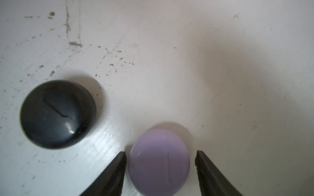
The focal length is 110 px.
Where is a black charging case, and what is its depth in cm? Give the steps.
Pixel: (57, 113)
Edges: (54, 80), (61, 148)
Size in the image = sqrt((61 - 54)**2 + (148 - 80)**2) = 68 px
True size ~ 4.7 cm
Depth = focal length * true size / size in the image = 110 * 4.7 / 68 = 7.6 cm
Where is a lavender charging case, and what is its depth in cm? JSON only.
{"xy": [158, 163], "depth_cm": 8.2}
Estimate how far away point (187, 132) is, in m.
0.105
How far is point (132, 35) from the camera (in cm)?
10.5
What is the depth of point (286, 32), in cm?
12.1
